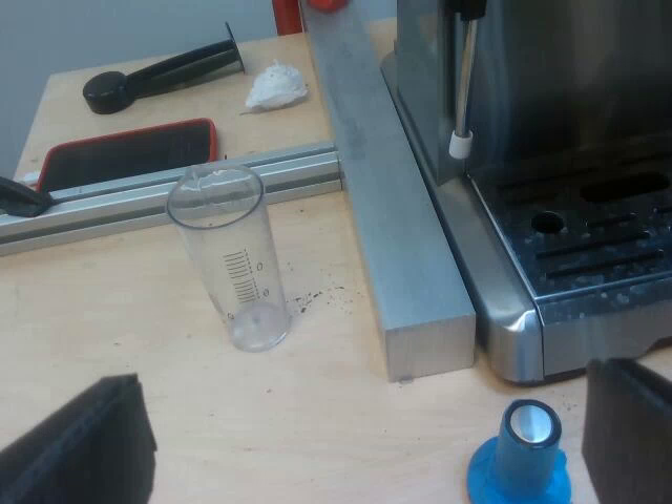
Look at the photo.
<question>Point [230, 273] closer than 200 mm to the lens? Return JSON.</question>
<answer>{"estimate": false}</answer>
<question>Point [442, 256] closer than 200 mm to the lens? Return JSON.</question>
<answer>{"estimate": false}</answer>
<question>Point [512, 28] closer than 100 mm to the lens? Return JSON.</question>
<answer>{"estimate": false}</answer>
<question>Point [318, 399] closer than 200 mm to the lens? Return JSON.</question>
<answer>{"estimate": false}</answer>
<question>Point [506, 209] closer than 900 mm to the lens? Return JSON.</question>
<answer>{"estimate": true}</answer>
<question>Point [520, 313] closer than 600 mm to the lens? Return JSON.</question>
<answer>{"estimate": true}</answer>
